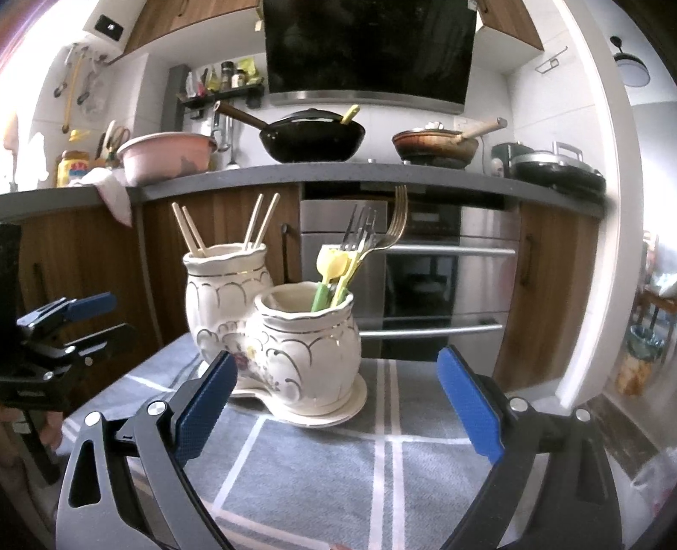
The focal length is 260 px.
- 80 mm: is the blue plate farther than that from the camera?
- Blue plate not found
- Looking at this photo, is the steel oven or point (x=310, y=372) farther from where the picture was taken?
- The steel oven
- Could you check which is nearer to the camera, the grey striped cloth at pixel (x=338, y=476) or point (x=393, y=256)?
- The grey striped cloth at pixel (x=338, y=476)
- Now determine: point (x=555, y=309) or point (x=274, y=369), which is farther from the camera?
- Point (x=555, y=309)
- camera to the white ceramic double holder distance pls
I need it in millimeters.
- Around 183 mm
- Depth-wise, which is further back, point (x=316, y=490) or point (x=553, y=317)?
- Point (x=553, y=317)
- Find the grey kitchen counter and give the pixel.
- (x=338, y=175)
